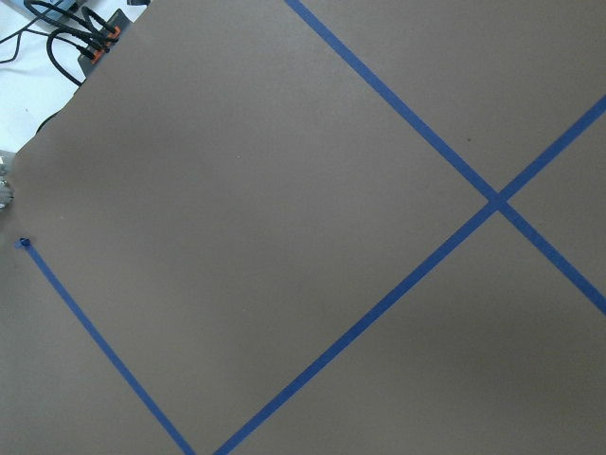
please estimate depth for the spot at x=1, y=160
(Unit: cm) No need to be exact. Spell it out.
fifty-nine centimetres
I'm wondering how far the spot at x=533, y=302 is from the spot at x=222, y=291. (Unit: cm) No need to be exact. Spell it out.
twenty-nine centimetres
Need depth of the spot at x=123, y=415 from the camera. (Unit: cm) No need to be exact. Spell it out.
forty-eight centimetres
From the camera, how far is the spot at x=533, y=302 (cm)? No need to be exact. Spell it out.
thirty-eight centimetres
